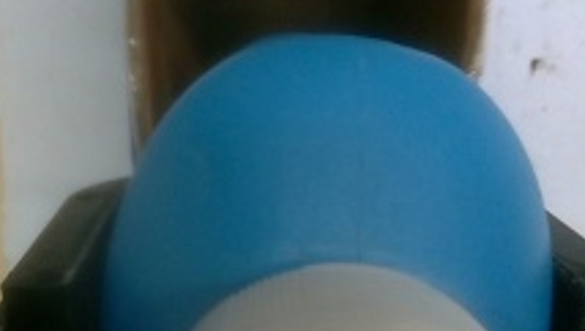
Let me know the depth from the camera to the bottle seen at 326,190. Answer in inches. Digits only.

2.9

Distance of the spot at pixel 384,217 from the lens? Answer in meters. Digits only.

0.072

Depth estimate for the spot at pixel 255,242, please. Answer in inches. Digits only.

2.8

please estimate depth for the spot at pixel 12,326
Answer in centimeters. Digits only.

7.0

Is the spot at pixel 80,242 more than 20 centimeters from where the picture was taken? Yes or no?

no

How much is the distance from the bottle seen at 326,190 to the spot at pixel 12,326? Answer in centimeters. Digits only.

4.3

